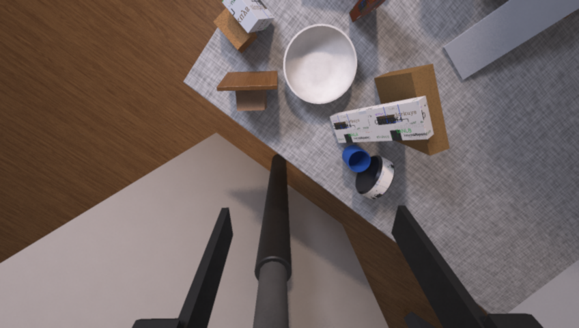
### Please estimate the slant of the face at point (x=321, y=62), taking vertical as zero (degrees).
~90 degrees

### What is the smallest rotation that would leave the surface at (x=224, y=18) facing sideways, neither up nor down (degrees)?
~90 degrees

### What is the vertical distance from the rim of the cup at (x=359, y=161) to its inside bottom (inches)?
~1.7 inches

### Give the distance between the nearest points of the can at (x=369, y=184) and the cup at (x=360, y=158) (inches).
~0.2 inches

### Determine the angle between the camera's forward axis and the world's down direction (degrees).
~17 degrees

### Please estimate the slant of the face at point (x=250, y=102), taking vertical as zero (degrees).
~90 degrees

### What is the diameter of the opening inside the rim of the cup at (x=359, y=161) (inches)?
~1.6 inches

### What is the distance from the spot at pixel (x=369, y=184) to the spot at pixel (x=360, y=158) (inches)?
~3.1 inches

